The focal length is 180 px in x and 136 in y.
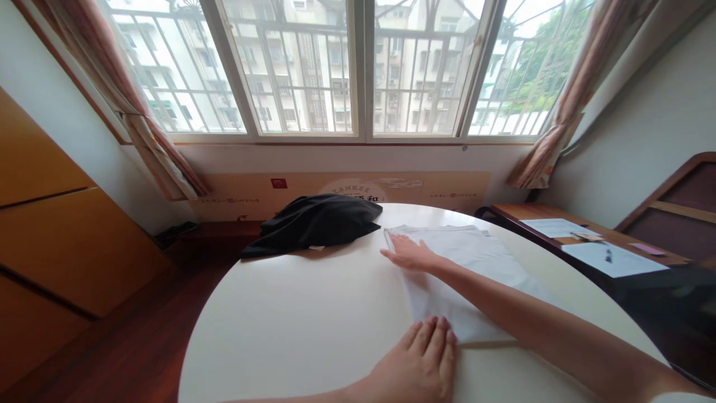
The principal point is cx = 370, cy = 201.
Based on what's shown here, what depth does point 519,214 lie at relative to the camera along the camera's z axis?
1215 mm

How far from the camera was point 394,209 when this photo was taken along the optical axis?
76.0 cm

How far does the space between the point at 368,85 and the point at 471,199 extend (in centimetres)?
144.4

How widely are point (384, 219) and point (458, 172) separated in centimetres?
117.3

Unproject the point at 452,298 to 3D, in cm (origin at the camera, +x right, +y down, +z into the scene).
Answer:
(14.7, 23.1, 32.2)

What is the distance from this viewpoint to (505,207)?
1347 mm

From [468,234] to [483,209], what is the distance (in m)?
1.09

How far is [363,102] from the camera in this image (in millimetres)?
1143

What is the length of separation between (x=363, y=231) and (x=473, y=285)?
32.0 cm

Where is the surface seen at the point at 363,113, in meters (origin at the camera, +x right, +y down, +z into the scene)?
(-0.047, -0.774, 1.175)

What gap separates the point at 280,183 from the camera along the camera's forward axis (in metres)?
1.35

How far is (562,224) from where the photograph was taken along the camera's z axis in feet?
3.50

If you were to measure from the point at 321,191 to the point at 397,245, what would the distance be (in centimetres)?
112.4

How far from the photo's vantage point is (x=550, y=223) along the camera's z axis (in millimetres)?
1084

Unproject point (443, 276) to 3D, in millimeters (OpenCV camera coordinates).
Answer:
(123, 166, 302)

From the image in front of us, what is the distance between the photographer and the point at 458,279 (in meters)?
0.28

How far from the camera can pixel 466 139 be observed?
4.360 ft

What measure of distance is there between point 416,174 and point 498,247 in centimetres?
110.6
